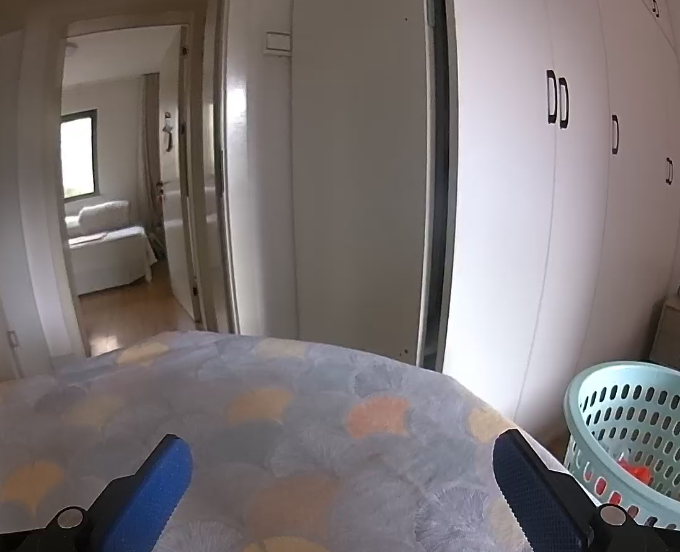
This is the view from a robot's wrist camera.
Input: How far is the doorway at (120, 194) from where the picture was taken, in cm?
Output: 411 cm
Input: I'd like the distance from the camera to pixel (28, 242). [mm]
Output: 1543 mm
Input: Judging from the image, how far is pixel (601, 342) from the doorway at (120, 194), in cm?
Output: 487 cm
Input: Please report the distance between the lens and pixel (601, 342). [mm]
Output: 1105 mm
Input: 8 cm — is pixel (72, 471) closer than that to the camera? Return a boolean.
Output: False
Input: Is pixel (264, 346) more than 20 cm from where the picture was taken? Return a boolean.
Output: True
